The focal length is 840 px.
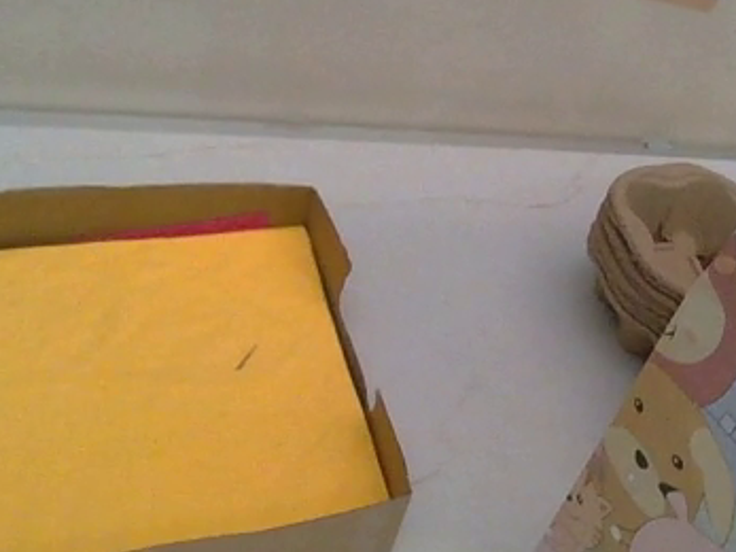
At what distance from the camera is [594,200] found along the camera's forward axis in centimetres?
62.6

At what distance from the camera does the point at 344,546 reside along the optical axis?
1.243 feet

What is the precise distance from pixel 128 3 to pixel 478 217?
26.7cm

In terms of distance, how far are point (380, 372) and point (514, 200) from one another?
0.644 feet

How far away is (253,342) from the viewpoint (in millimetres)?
454

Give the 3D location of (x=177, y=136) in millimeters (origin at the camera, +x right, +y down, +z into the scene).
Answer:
(-127, -94, 594)

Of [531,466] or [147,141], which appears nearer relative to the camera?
[531,466]

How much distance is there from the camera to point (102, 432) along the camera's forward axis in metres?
0.407

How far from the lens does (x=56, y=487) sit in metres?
0.385

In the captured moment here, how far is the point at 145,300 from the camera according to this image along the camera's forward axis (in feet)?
1.512

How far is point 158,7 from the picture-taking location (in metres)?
0.575

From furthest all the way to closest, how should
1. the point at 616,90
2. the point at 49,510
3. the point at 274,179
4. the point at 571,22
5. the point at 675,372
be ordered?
the point at 616,90 > the point at 571,22 > the point at 274,179 > the point at 49,510 > the point at 675,372

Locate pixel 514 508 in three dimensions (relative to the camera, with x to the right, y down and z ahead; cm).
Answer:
(7.7, 12.3, 43.2)

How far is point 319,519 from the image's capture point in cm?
35.1

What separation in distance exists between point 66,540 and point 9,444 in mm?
55

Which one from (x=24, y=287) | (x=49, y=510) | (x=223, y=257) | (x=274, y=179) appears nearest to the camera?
(x=49, y=510)

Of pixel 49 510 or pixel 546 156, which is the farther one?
pixel 546 156

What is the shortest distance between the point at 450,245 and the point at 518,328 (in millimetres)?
78

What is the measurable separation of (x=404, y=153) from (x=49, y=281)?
26.9 centimetres

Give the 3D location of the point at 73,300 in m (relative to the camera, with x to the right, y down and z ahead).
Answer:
(-0.149, 0.013, 0.453)

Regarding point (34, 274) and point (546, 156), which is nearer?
point (34, 274)

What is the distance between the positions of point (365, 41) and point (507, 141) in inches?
6.04

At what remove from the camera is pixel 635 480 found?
0.832ft
